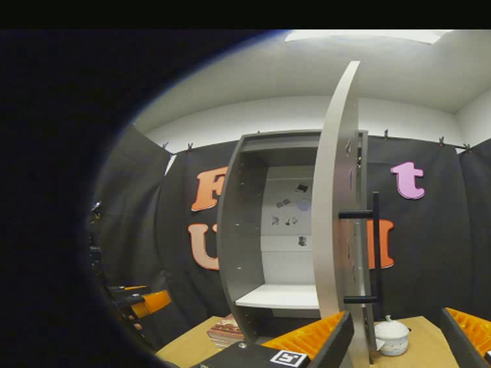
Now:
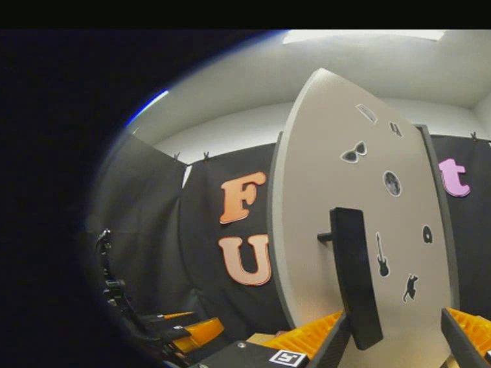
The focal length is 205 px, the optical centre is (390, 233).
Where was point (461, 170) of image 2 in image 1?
[419, 173]
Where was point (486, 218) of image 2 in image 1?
[437, 222]
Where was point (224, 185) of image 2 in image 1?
[200, 175]
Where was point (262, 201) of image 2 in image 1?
[228, 192]
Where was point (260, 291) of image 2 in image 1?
[217, 274]
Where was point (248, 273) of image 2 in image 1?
[209, 258]
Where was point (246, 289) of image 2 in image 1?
[206, 272]
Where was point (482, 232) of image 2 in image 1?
[431, 235]
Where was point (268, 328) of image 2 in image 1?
[221, 310]
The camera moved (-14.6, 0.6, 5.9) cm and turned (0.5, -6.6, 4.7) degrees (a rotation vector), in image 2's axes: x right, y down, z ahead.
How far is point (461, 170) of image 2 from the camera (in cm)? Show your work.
In image 1: (419, 173)
Lens distortion: too large to triangulate
Depth by eye ~ 111.8 cm
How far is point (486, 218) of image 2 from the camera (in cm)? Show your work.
In image 1: (437, 222)
Lens distortion: too large to triangulate
Depth by eye ~ 107.8 cm
